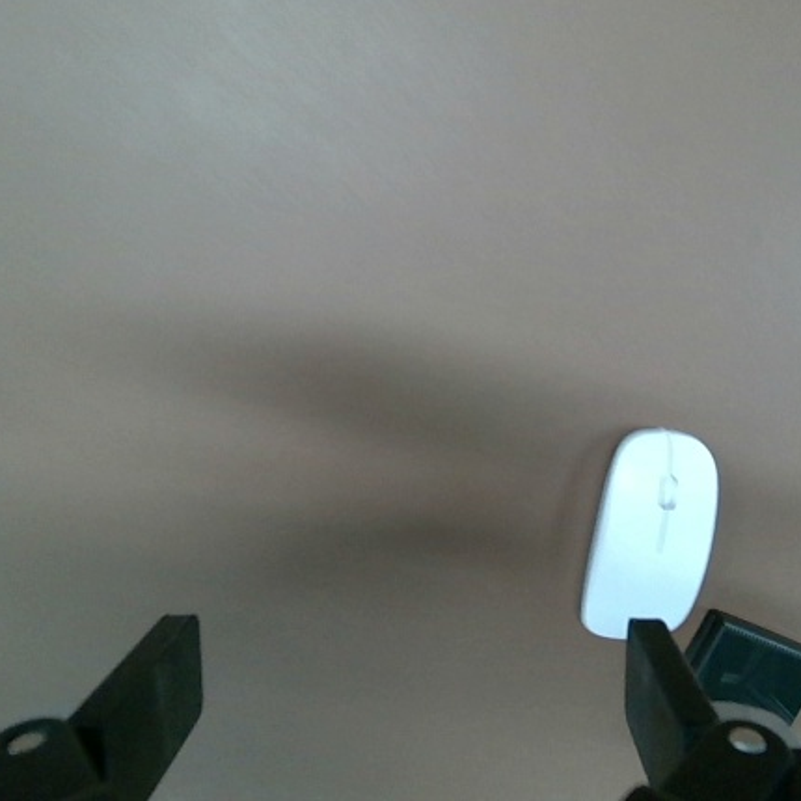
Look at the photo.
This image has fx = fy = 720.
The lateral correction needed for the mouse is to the right.
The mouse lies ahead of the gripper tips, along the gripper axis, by 18.7 cm.
